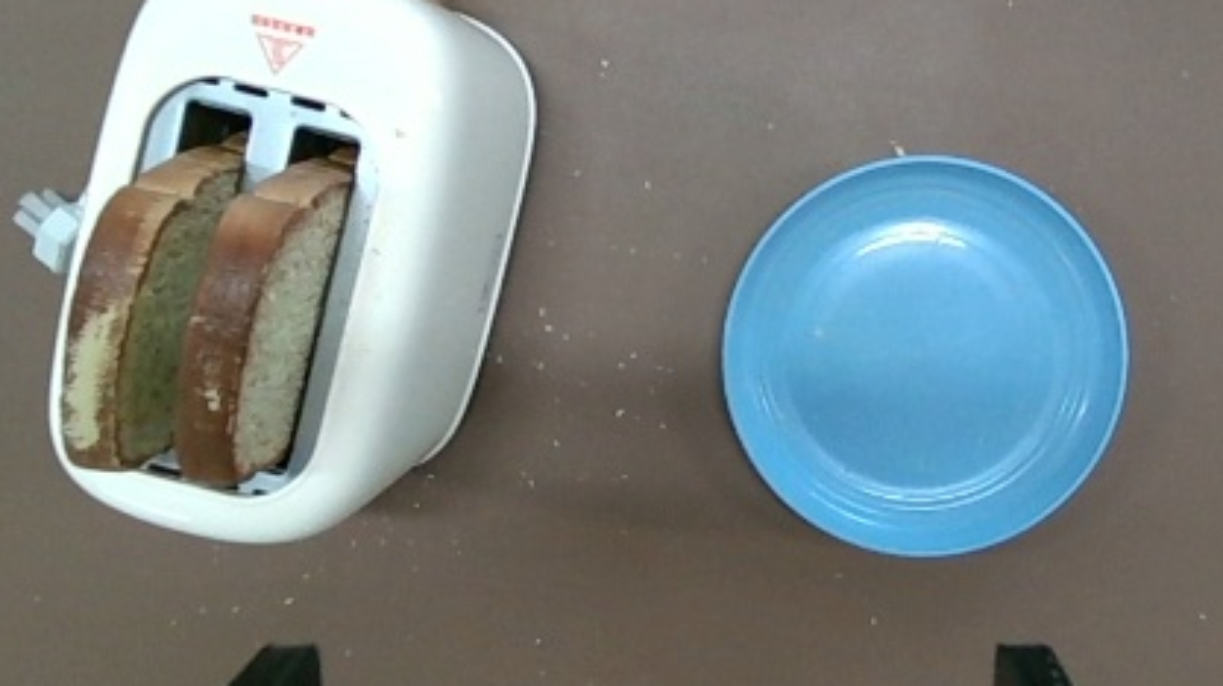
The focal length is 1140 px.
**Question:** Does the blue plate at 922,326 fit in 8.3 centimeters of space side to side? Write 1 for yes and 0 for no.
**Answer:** 0

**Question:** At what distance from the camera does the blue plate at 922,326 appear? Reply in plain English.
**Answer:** About 57.4 centimeters from the camera.

